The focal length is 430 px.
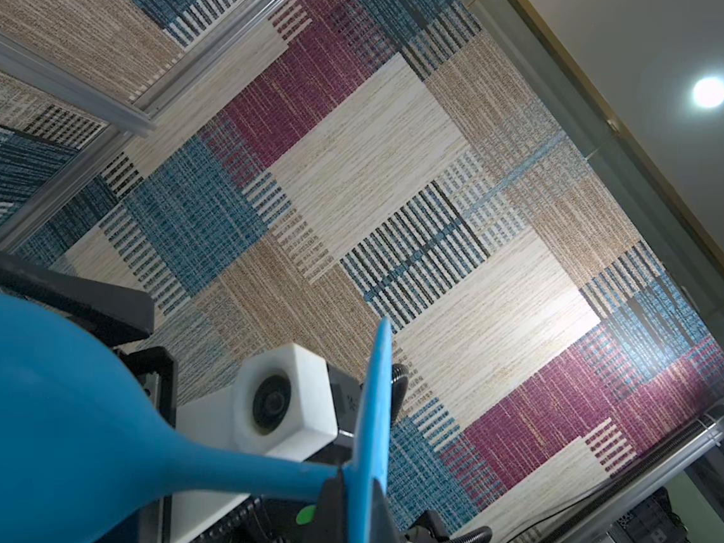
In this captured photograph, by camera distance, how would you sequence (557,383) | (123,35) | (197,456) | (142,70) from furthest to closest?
(557,383) > (142,70) > (123,35) > (197,456)

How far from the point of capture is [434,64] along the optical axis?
72.7 cm

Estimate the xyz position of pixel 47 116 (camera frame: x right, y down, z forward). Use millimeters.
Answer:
(-486, -224, 641)

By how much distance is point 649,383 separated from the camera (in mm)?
753

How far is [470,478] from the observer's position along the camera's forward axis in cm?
77.9

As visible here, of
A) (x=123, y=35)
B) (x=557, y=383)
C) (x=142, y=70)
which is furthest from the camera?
(x=557, y=383)

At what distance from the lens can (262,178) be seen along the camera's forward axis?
761mm

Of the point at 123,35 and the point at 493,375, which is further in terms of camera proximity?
the point at 493,375

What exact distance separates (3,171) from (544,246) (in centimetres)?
89.6

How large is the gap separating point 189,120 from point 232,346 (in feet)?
1.288

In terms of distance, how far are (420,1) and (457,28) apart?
0.255 feet

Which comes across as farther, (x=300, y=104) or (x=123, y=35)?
(x=300, y=104)

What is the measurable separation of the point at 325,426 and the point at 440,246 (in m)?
0.620

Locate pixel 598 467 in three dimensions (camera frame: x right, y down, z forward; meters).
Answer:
(0.417, 0.322, 0.771)

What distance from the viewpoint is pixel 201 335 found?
0.788m

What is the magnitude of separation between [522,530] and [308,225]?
64.3cm

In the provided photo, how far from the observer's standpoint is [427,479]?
2.565ft

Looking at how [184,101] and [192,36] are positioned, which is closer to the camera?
[192,36]

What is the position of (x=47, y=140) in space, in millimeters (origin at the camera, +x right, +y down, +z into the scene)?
(-514, -201, 680)

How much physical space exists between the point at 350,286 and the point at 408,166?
0.725 ft

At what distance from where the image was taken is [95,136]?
0.748m

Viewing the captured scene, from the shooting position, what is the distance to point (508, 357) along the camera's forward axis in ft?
2.485

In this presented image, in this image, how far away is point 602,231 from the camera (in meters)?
0.728
